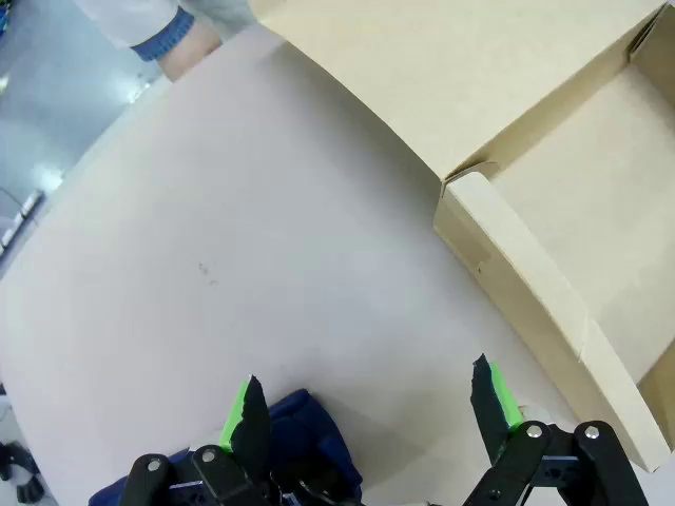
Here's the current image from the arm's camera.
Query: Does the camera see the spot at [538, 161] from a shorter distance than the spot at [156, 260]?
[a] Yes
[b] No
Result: a
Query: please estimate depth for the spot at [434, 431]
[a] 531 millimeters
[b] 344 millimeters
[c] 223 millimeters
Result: c
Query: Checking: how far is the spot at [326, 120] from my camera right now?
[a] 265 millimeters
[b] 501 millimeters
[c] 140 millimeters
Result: a
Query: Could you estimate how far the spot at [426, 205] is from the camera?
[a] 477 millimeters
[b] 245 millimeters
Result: b
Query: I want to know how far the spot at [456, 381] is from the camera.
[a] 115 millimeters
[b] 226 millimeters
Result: b
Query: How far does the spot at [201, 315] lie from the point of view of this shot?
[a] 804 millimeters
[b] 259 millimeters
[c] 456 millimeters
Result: b
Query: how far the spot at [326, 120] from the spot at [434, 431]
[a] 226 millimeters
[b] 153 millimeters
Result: a
